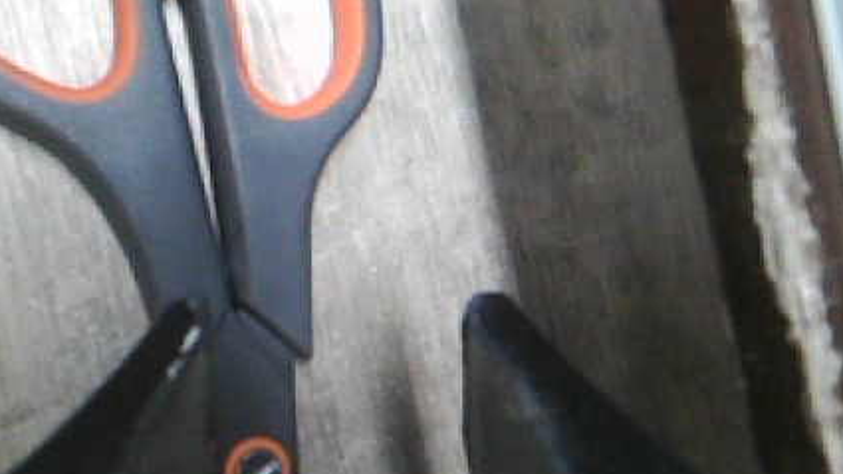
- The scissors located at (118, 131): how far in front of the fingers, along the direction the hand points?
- 3.3 cm
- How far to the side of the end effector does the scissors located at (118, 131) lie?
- left: 3.4 cm
